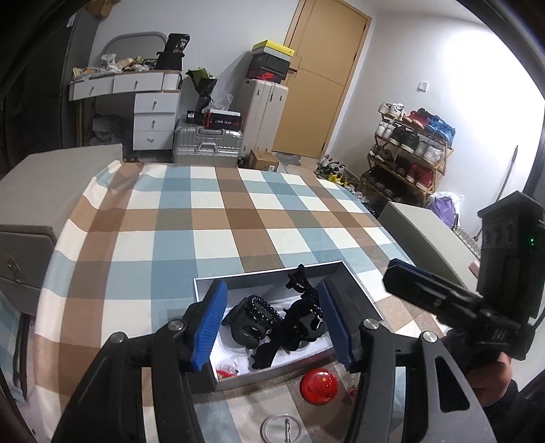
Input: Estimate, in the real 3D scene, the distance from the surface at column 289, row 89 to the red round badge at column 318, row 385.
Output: 2.320 metres
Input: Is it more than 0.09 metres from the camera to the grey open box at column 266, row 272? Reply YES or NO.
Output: YES
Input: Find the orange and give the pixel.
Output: This image doesn't seem to have an orange in it.
